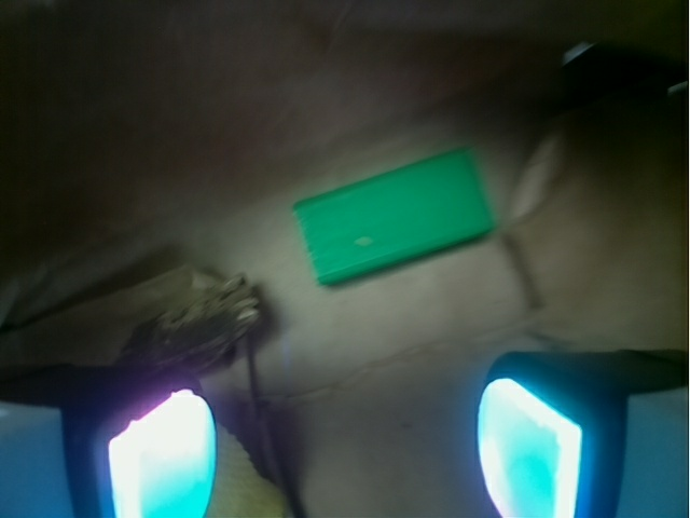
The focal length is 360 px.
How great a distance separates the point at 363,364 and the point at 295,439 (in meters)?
0.036

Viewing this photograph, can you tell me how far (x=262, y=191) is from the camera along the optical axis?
5.26 inches

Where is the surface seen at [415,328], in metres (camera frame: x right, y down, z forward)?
(0.032, 0.023, 0.128)

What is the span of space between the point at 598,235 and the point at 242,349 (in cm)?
13.3

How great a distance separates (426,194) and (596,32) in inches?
2.43

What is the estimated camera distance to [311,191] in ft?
0.434

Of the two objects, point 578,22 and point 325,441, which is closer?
point 578,22

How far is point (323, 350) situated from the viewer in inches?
5.10

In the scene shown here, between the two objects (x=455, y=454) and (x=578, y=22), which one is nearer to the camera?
(x=578, y=22)

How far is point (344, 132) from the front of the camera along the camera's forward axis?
128 millimetres

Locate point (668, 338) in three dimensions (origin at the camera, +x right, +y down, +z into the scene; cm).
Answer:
(12.0, 2.6, 11.3)

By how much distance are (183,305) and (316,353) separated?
0.050m

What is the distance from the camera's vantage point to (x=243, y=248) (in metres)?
0.135

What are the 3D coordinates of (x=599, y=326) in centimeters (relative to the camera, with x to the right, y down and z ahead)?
(9.5, 2.2, 11.8)

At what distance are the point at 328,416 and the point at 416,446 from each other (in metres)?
0.033

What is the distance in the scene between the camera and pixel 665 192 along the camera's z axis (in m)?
0.114

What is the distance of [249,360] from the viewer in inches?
5.13

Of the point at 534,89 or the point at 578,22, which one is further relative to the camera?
the point at 534,89

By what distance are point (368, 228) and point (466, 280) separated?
41 mm

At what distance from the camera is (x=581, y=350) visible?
118 mm

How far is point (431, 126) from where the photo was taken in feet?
0.419
